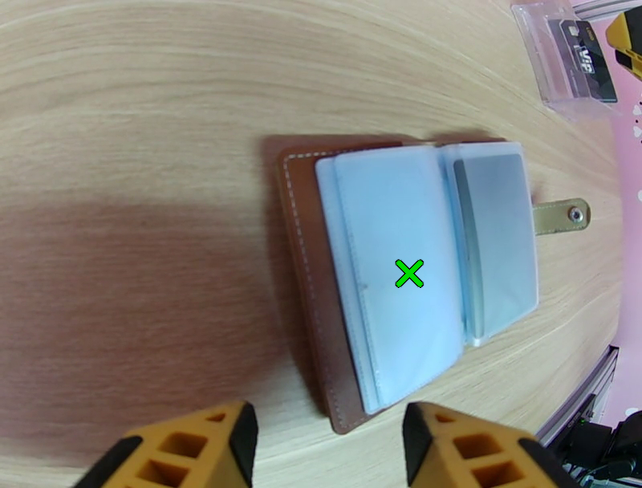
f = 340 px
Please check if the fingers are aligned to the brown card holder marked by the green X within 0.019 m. nope
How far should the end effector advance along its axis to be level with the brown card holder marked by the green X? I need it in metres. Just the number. 0.047
